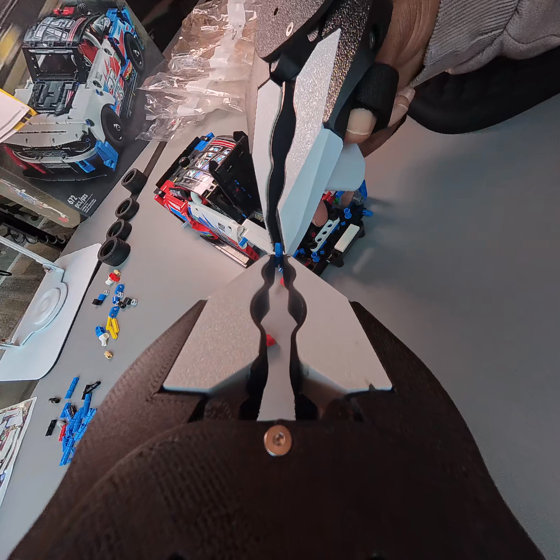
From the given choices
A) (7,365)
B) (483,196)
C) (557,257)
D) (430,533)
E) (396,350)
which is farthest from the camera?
(7,365)

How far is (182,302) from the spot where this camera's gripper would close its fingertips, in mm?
171

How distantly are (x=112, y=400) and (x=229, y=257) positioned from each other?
0.22 m

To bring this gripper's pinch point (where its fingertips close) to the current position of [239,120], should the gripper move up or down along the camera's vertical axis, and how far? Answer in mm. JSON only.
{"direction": "up", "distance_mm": 258}

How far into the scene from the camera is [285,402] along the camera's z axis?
0.18 meters

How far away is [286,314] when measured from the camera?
211 millimetres

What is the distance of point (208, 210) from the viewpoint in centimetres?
24.3

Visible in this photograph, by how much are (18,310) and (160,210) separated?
9.307 feet

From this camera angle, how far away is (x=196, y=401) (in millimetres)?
61

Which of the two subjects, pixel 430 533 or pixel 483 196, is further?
pixel 483 196

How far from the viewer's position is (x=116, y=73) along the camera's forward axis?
1.504 feet

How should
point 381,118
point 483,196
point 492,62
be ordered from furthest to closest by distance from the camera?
point 492,62, point 483,196, point 381,118

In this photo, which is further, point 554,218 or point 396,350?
point 554,218

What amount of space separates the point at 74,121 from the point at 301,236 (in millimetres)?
562

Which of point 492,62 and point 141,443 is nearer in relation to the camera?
point 141,443

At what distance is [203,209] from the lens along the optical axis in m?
0.25

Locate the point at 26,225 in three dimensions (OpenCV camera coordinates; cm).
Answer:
(-168.4, -36.3, 156.0)

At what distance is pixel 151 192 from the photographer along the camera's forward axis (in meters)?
0.43

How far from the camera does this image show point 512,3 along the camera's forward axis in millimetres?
144

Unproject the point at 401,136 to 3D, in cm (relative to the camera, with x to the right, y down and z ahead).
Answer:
(12.5, -14.7, 24.1)

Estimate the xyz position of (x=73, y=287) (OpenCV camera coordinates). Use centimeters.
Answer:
(-34.3, 1.3, 39.1)

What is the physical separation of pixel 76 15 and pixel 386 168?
585 mm

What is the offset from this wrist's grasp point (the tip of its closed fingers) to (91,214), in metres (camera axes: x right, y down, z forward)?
(-0.401, -0.125, 0.347)

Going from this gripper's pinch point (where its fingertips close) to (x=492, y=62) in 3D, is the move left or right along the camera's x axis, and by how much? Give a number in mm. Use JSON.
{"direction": "right", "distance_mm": 184}

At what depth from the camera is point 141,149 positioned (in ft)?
1.75

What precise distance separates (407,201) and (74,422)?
1.338ft

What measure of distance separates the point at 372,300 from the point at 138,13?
1.17 metres
